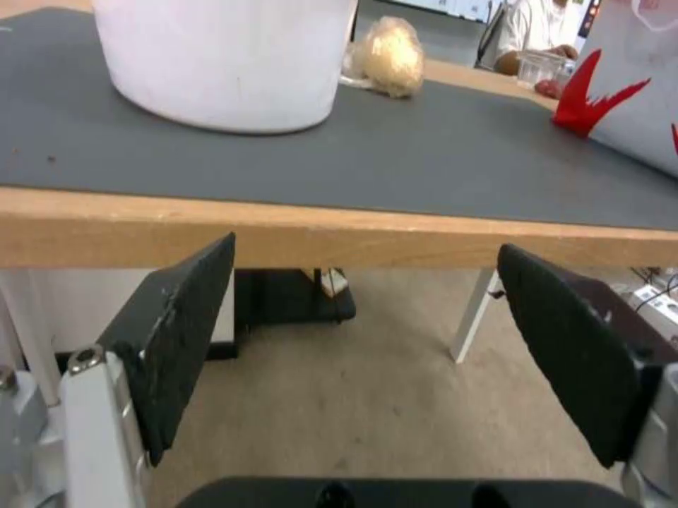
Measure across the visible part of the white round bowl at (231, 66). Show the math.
Actual size ≈ 18.0 cm
Opposite edges: (106, 66), (341, 66)
Size in the image = 341 - 106 = 235 px
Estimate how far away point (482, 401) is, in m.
1.199
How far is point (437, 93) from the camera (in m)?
0.512
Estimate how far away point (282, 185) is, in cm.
22.3
